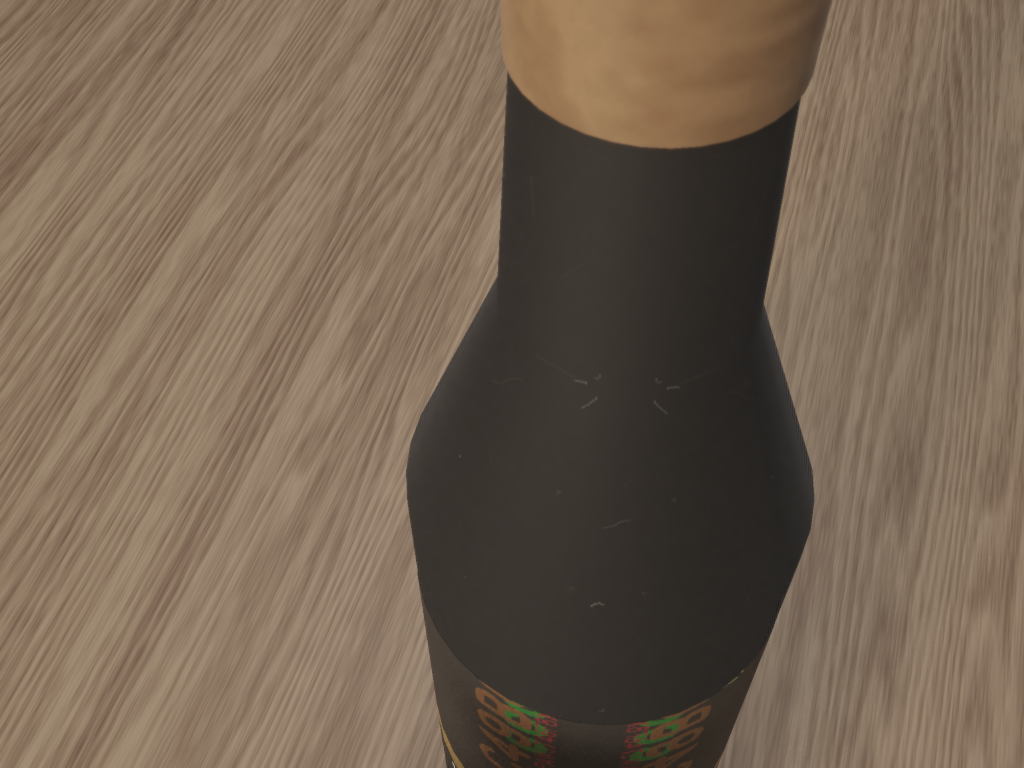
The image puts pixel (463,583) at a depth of 15.9 cm.
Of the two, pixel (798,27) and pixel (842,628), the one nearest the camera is pixel (798,27).
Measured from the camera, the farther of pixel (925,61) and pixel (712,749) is pixel (925,61).
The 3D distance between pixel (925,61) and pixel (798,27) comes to 38.4 cm.
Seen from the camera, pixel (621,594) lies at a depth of 14.9 cm.
